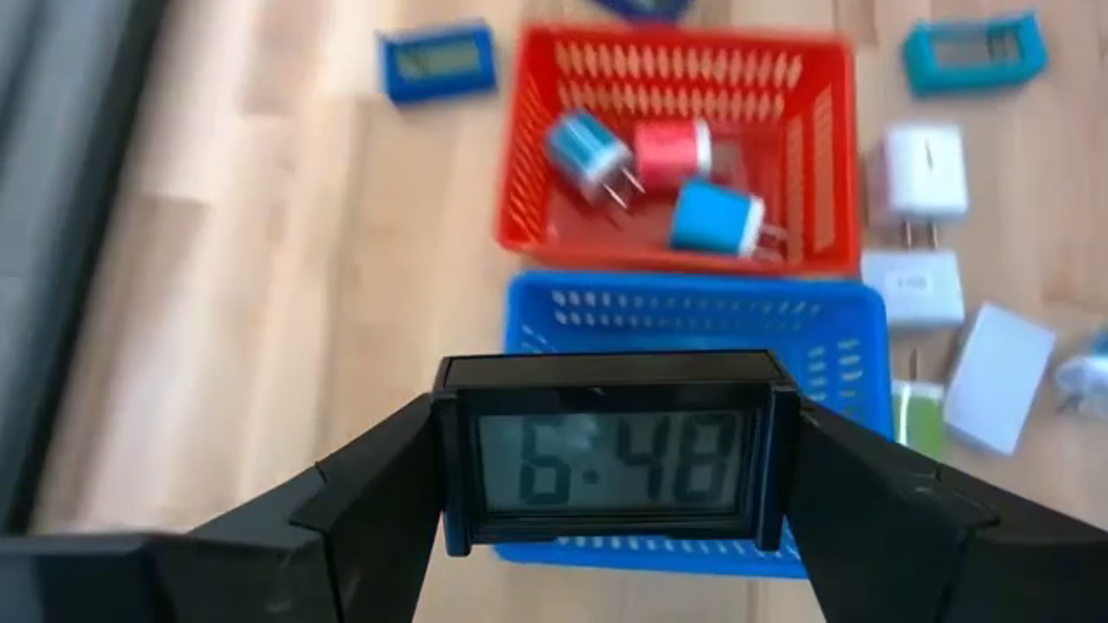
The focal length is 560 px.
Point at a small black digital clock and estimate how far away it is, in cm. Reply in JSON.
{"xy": [606, 443], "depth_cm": 9.3}
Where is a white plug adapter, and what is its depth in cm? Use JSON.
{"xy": [913, 277], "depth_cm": 26.2}
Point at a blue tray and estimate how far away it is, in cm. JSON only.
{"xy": [579, 312], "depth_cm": 26.2}
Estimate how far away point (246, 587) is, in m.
0.045
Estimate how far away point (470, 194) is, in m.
0.306
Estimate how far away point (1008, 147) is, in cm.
29.6
